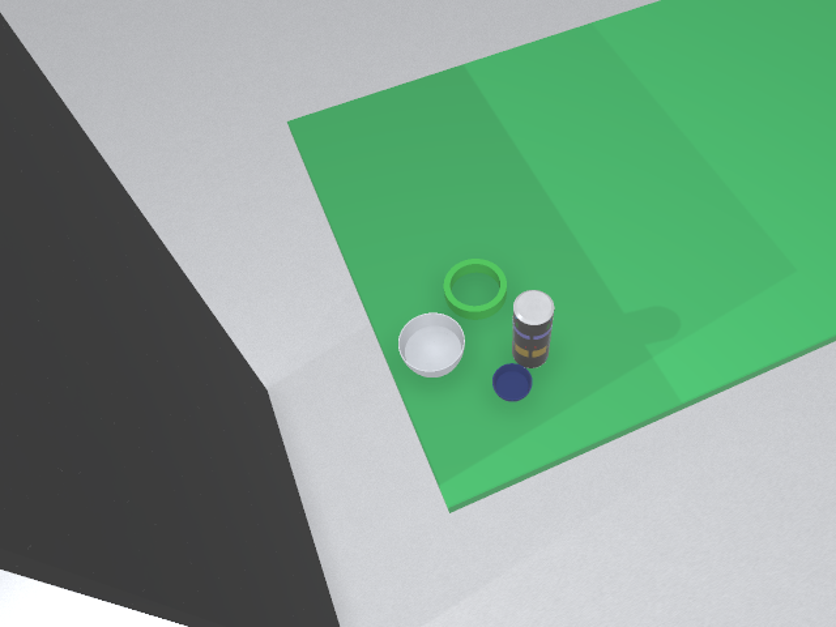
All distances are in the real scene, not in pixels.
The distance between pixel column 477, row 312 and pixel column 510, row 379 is 4 inches.
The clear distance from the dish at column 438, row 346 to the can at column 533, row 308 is 3 inches.
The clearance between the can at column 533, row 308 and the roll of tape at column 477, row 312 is 2 inches.
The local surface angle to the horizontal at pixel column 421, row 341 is 0 deg.
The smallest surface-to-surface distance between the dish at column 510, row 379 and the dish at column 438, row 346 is 2 inches.
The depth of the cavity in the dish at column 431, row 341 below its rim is 1 inch.
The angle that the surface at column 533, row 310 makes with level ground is 0 deg.
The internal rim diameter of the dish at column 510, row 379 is 2 inches.
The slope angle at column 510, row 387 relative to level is 0 deg.
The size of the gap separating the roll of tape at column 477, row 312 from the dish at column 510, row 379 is 4 inches.
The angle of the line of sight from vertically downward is 31 deg.
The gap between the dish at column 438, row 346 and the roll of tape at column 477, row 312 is 1 inch.
